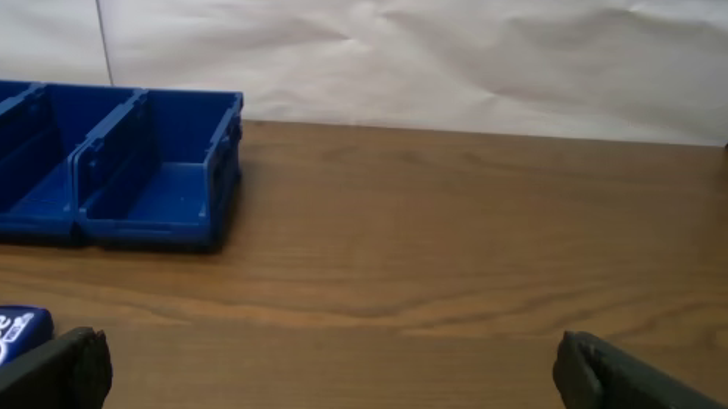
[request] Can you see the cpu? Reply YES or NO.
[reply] NO.
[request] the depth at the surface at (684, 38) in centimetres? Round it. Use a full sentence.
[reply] In camera coordinates, the surface at (684, 38) has a depth of 56 cm.
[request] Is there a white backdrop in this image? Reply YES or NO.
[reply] YES.
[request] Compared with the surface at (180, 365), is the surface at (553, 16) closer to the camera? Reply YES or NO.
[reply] NO.
